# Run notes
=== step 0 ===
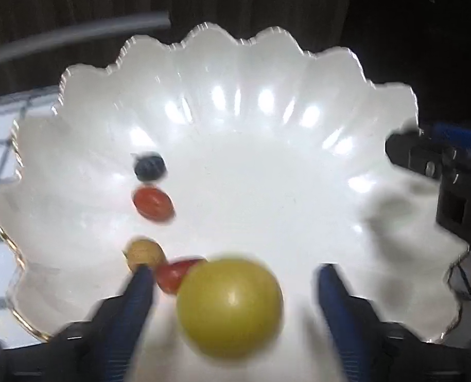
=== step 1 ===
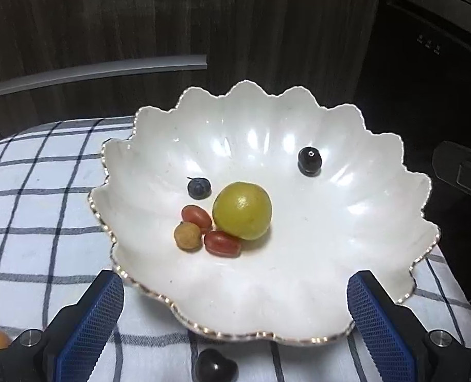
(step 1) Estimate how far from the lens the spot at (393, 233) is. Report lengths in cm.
The spot at (393, 233) sits about 24.8 centimetres away.
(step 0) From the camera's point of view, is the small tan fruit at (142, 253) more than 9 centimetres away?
yes
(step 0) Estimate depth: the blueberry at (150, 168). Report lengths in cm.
Roughly 21.5 centimetres from the viewpoint.
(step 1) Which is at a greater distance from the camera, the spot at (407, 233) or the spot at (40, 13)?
The spot at (40, 13) lies farther out.
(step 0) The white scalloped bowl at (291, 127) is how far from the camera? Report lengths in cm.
It's about 25.9 centimetres away.
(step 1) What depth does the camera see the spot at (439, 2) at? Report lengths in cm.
42.4 centimetres or so.
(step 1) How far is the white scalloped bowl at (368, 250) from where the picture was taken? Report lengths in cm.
25.6 centimetres from the camera.
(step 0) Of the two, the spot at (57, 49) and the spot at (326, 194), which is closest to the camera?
The spot at (326, 194), by the look of it.
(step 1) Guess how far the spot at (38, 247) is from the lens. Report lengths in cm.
Estimated at 25.2 centimetres.
